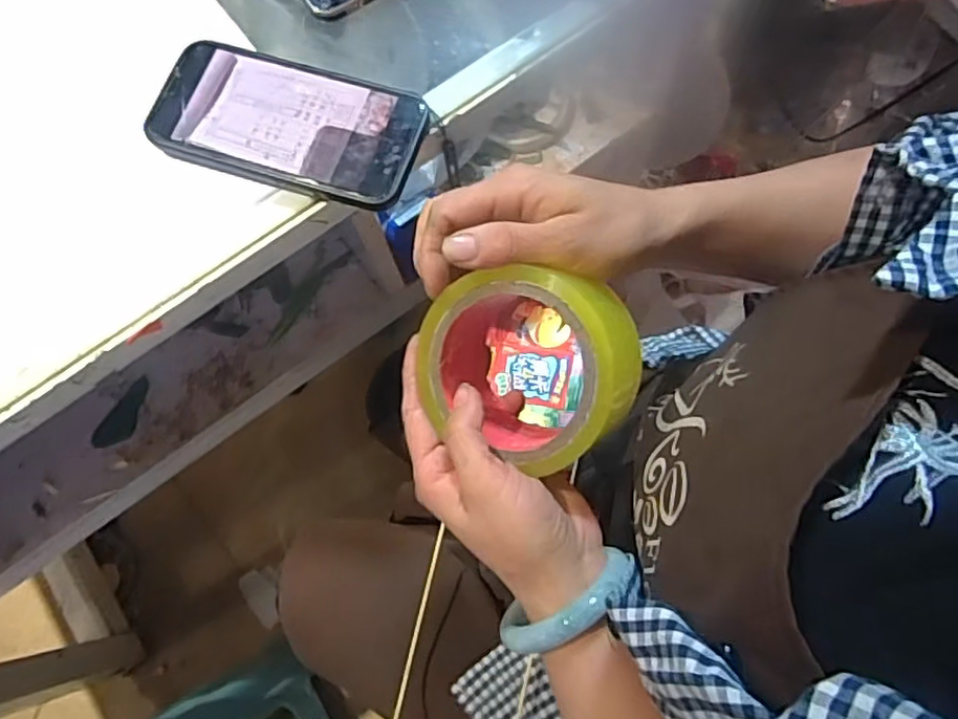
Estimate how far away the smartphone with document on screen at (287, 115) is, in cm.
38.2
